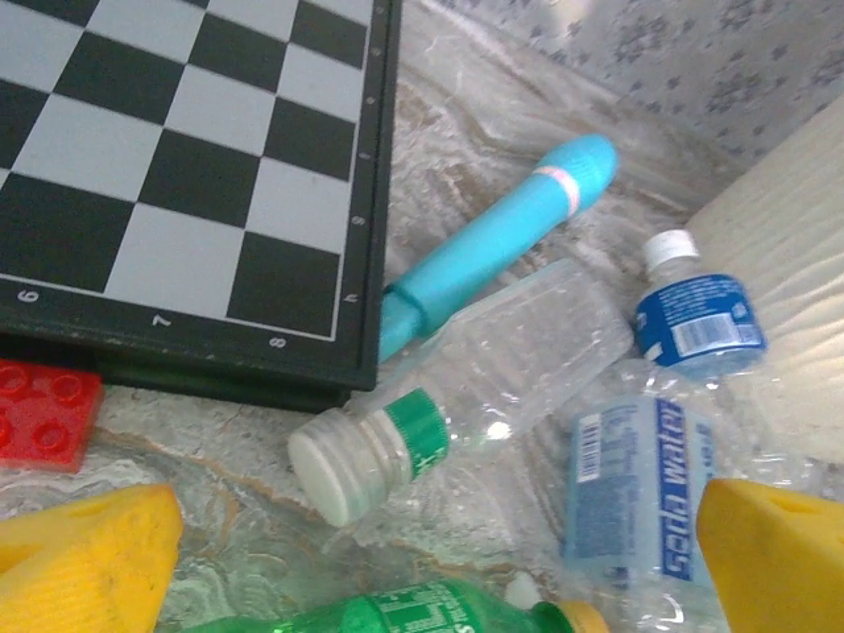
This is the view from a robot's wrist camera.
1. If this photo were flipped horizontally, would the red toy brick at column 48, row 402 appear on the left or right side of the gripper?
a) left
b) right
b
2. From the camera's view, the green plastic bottle at column 443, row 605 is not on which side of the red toy brick at column 48, row 402: right or left?
a) right
b) left
b
3. If the camera were pointing due north, would the yellow cap at column 587, row 613 be east or west of the green plastic bottle at column 443, row 605?
a) east
b) west
a
4. Taking image rows numbered from the top, is the row of the green plastic bottle at column 443, row 605 minus the row of the red toy brick at column 48, row 402 negative or positive?
a) positive
b) negative
a
5. If the yellow cap at column 587, row 613 is the target, is a leftward correction in the camera view the wrong move?
a) no
b) yes
b
6. Reading the picture downward from its upper edge, which comes last, the red toy brick at column 48, row 402 or the green plastic bottle at column 443, row 605?
a) the red toy brick
b) the green plastic bottle
b
